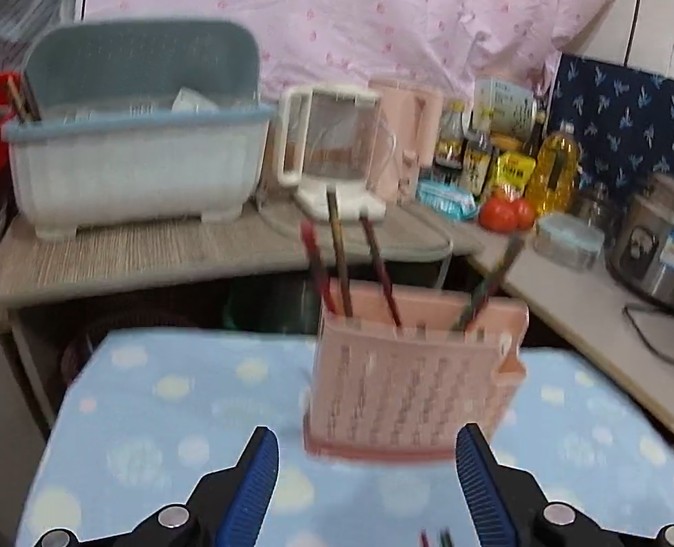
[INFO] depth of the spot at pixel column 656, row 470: 36.0 centimetres
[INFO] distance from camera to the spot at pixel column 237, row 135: 56.0 centimetres
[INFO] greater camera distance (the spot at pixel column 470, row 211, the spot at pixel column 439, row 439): the spot at pixel column 470, row 211
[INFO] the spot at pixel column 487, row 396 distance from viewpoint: 33.5 centimetres
